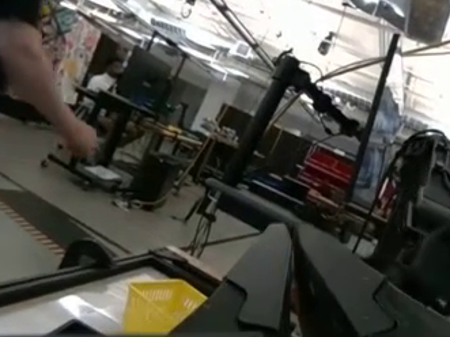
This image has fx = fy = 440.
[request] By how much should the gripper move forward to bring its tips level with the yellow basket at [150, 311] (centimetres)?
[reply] Approximately 32.7 centimetres
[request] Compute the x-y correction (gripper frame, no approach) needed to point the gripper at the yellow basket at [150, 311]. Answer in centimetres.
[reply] 13.1 centimetres to the left, then 27.8 centimetres down
